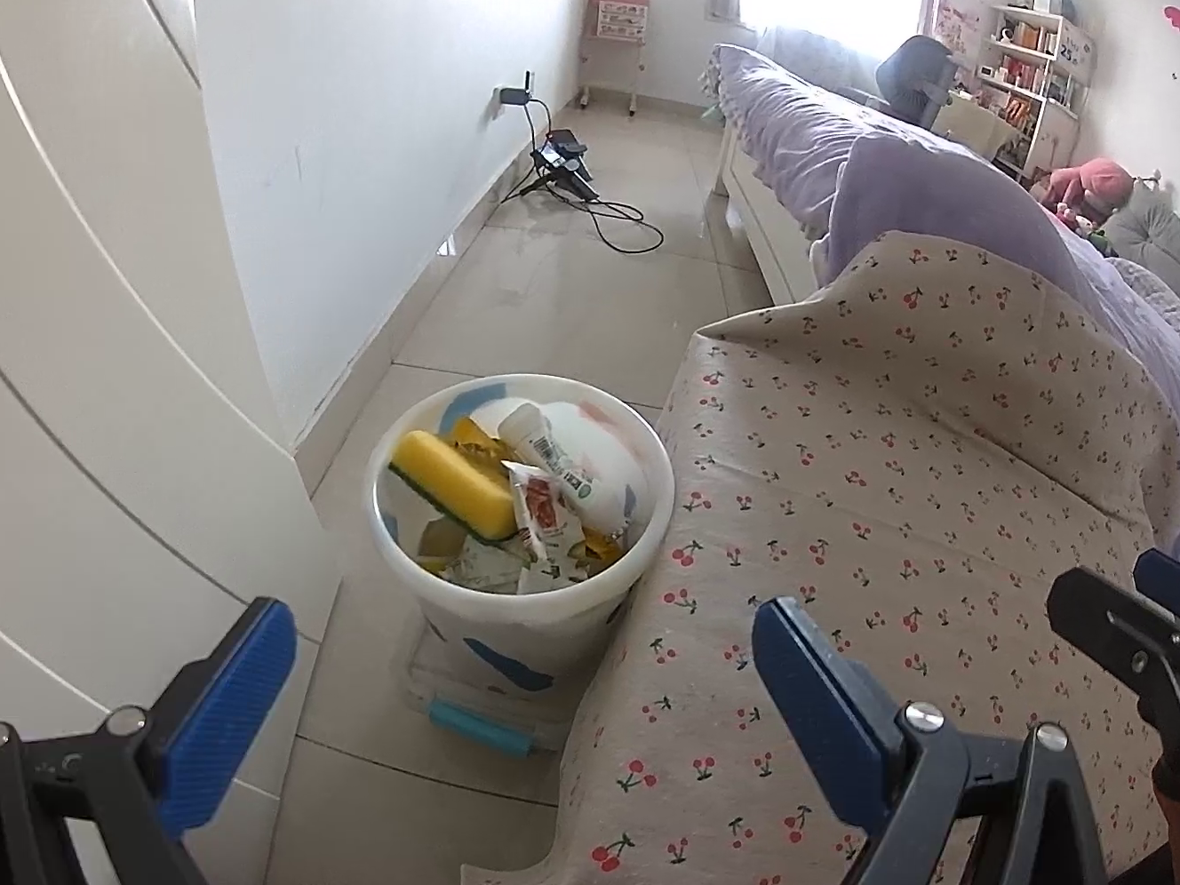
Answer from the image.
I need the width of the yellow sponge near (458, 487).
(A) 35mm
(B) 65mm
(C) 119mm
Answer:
(A) 35mm
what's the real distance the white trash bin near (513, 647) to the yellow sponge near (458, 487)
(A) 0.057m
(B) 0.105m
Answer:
(B) 0.105m
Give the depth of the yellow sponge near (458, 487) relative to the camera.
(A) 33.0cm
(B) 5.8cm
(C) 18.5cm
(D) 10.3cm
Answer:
(A) 33.0cm
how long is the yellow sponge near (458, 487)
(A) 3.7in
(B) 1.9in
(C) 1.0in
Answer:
(A) 3.7in
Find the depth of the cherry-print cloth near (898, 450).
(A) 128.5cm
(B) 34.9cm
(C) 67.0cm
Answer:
(B) 34.9cm
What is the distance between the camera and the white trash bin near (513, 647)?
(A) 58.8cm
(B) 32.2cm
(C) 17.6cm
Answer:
(B) 32.2cm
